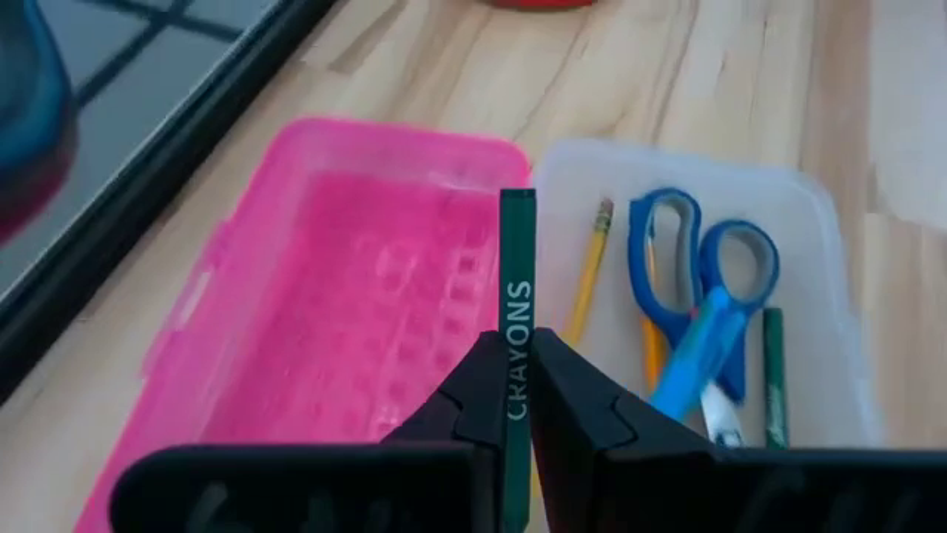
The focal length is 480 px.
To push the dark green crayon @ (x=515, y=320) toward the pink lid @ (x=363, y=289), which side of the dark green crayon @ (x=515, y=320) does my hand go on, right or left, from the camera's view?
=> Right
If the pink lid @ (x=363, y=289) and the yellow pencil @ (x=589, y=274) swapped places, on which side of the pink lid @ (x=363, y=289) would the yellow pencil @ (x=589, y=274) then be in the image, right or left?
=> Left
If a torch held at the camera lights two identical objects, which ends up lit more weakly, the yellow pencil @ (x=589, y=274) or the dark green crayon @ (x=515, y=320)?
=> The yellow pencil
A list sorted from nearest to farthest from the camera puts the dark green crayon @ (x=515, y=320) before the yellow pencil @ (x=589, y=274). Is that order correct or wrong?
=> Correct
